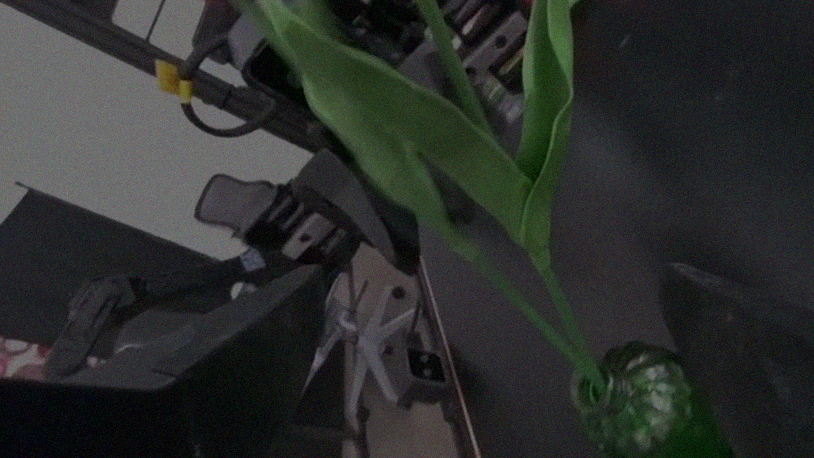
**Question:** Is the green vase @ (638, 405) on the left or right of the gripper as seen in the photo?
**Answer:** right

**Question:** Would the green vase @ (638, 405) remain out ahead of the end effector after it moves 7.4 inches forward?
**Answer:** Nope.

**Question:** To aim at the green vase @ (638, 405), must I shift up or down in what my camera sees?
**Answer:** down

